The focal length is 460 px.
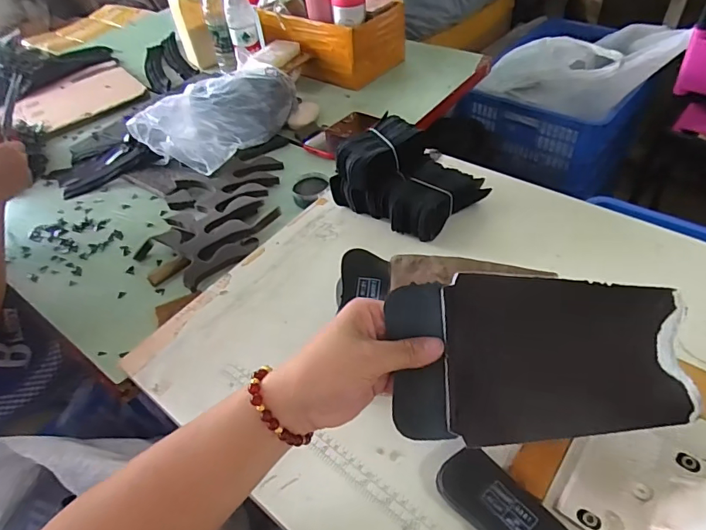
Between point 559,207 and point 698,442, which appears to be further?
point 559,207

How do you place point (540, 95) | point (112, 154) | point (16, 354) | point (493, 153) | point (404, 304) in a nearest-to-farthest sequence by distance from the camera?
point (404, 304) < point (16, 354) < point (112, 154) < point (493, 153) < point (540, 95)

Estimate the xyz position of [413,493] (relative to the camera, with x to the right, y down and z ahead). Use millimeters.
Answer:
(54, 202, 407)

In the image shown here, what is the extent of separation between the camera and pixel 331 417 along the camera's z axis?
0.319 m

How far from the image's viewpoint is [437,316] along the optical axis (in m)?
0.321

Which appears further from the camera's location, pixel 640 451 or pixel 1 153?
pixel 1 153

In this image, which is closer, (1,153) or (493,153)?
(1,153)

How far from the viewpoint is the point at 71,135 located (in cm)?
105.2

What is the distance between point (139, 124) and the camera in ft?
2.667

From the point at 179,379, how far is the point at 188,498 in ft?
0.737

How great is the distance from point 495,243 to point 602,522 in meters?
0.326

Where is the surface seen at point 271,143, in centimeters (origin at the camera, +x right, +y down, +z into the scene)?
(-16.2, -24.1, 91.8)

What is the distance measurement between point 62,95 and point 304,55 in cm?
66.6

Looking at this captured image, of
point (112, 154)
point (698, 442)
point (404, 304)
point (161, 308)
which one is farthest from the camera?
point (112, 154)

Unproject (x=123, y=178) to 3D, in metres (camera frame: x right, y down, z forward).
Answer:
(-0.448, -0.169, 0.899)

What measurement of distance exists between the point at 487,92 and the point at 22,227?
109.8 cm

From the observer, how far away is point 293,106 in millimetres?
965

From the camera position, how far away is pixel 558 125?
120.7 cm

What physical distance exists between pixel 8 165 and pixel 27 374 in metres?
0.335

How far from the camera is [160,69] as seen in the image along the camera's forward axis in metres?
1.248

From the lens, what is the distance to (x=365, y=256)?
1.535ft

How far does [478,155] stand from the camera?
1.081 meters

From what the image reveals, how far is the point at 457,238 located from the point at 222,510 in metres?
0.427
